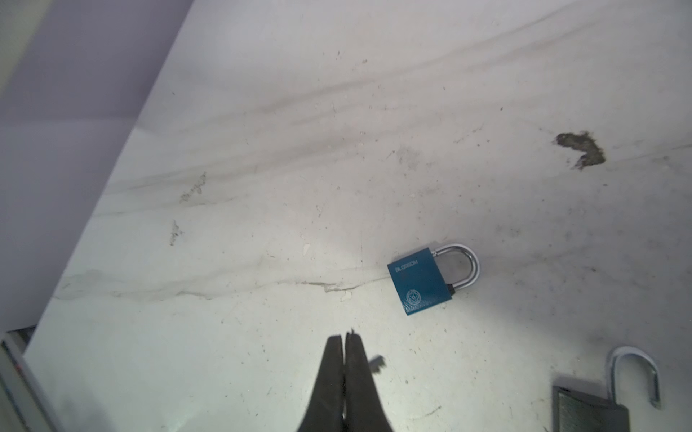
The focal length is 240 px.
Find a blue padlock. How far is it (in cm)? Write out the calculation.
Pixel: (424, 290)
Opposite edges: (396, 290), (476, 257)
Span in the image = sqrt((476 - 396)^2 + (290 - 257)^2) = 87 px
Real span ≈ 6.4 cm
Depth = focal length * real span / span in the image = 240 * 6.4 / 87 = 17.7 cm
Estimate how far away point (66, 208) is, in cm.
35.4
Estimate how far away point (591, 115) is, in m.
0.18
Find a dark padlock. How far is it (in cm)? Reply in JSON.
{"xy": [585, 413], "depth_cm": 13.8}
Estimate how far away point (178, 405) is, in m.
0.24
